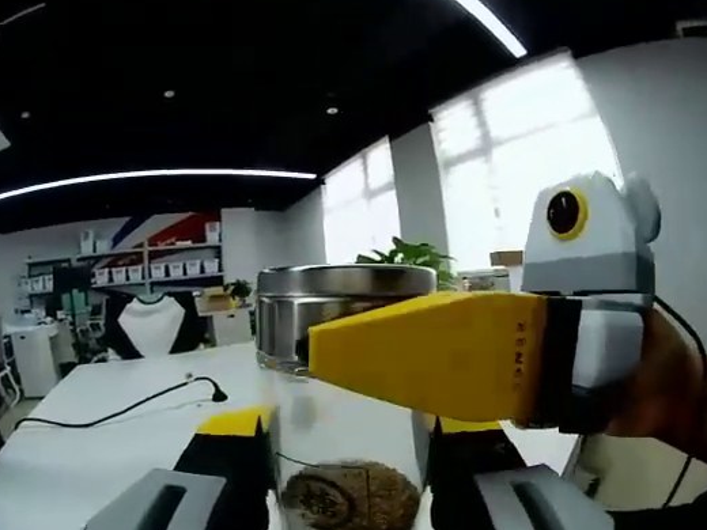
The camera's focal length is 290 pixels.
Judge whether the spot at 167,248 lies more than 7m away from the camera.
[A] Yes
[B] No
B
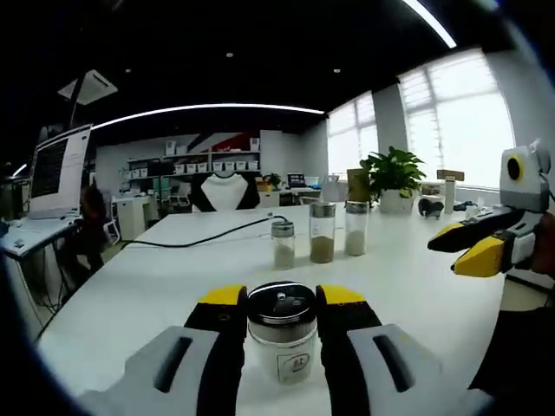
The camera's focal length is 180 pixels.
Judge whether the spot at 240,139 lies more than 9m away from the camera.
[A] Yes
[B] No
B
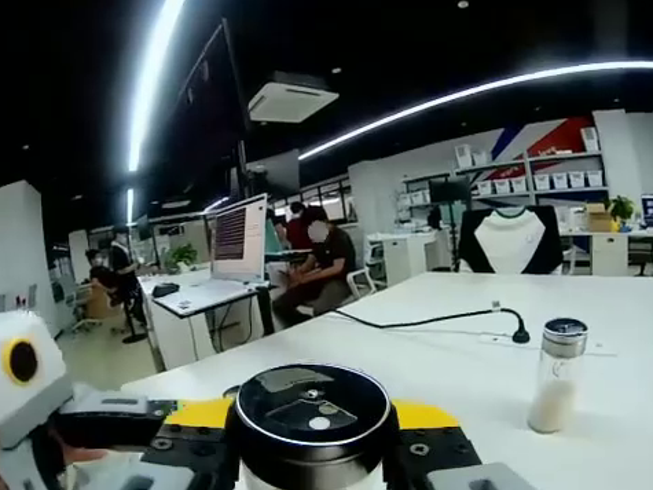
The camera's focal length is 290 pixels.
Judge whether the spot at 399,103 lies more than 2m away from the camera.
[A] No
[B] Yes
B
